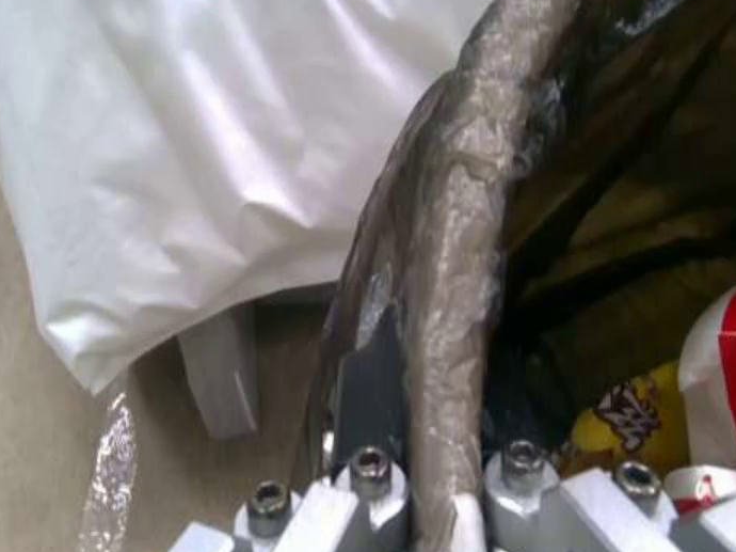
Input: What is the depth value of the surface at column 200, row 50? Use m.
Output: 0.295 m
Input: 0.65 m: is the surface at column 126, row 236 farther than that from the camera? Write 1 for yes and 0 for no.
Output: 0
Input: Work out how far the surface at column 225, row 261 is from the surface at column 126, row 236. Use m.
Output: 0.061 m
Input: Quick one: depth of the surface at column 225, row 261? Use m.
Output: 0.336 m
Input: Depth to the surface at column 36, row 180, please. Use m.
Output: 0.325 m
